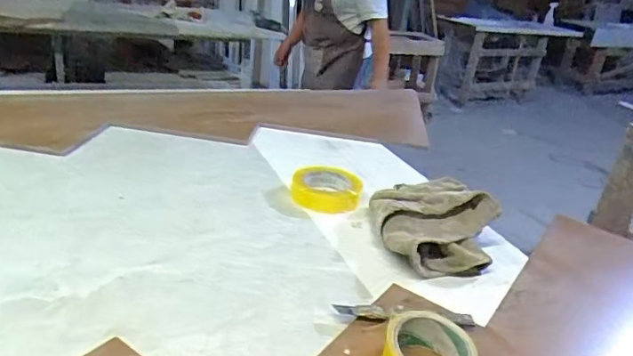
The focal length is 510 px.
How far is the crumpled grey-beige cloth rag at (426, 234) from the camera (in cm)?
77.1
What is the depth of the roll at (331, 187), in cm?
88.8
